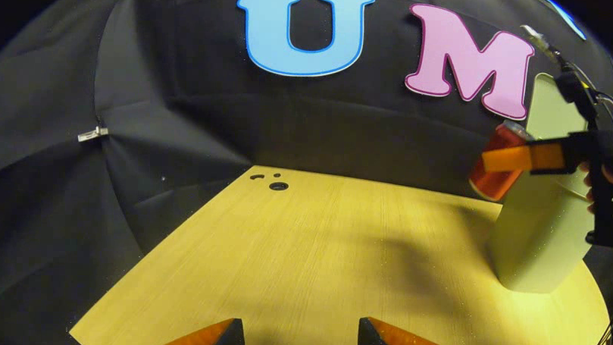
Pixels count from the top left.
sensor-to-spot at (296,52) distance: 21.5 inches
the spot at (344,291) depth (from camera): 12.8 inches
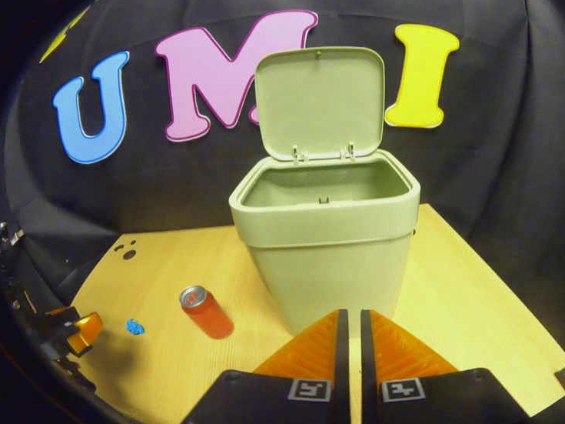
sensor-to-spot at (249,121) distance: 19.6 inches
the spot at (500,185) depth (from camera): 21.0 inches
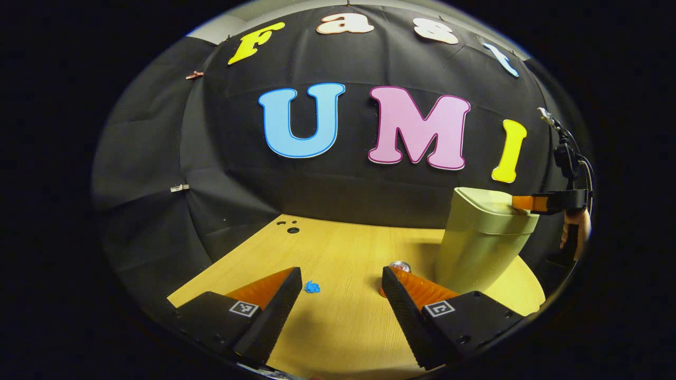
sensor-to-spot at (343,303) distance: 13.2 inches
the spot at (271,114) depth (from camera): 21.5 inches
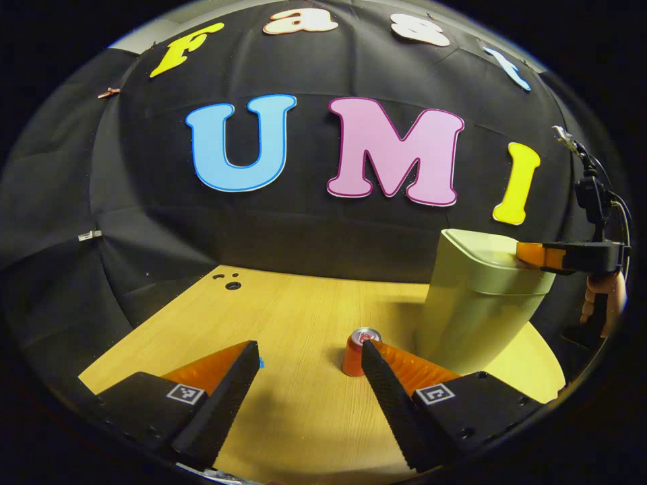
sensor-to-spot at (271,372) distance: 13.4 inches
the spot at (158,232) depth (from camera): 25.4 inches
